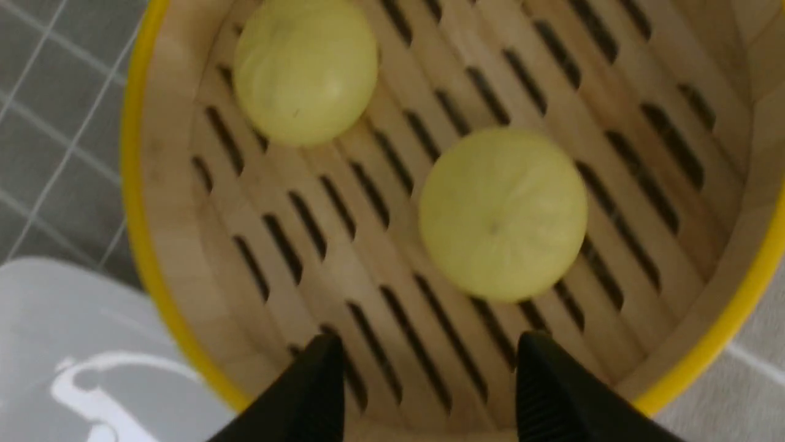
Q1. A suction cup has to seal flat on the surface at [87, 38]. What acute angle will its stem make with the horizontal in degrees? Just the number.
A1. 90

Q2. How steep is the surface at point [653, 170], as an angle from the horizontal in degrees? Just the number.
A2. 17

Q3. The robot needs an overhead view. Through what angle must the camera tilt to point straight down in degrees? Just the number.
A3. 19

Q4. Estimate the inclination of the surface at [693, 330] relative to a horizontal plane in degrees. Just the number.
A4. 82

